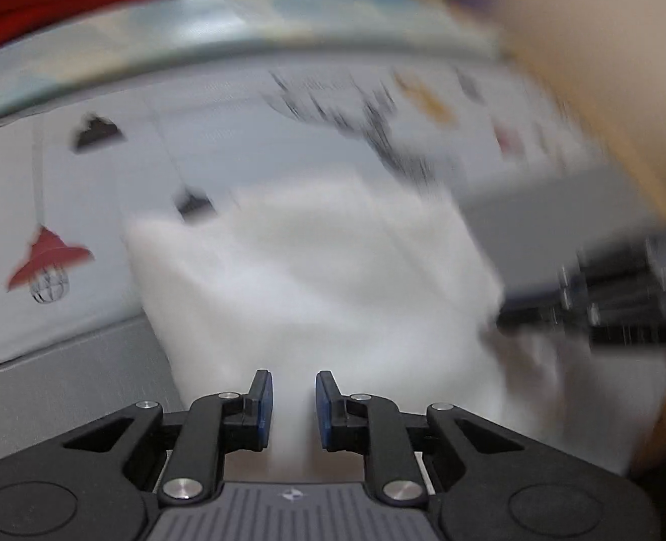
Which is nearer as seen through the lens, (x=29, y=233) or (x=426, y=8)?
(x=29, y=233)

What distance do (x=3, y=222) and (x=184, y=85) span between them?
0.26 m

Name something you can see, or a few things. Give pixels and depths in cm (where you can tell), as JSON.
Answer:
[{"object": "printed sheet", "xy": [28, 194], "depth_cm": 24.4}, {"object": "white garment", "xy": [316, 275]}, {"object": "red blanket", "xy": [4, 7]}]

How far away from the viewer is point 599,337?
6.29 inches

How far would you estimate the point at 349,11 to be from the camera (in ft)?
2.14

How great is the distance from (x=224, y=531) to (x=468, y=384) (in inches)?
6.09

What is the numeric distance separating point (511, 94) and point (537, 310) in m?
0.63

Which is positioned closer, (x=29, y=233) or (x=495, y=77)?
(x=29, y=233)

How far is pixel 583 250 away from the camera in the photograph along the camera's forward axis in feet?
1.30

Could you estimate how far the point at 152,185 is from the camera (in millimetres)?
284

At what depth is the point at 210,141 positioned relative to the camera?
13.01 inches

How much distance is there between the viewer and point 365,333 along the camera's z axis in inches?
6.47

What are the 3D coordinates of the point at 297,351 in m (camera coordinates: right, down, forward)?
(-0.014, 0.033, 0.152)

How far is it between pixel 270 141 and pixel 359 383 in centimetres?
27.2

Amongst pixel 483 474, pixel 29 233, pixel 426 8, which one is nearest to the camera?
pixel 483 474

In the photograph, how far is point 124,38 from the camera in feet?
1.36

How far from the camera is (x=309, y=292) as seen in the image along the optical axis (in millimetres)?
166

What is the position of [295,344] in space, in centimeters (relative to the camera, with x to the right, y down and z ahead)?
(-1.5, 3.1, 15.3)
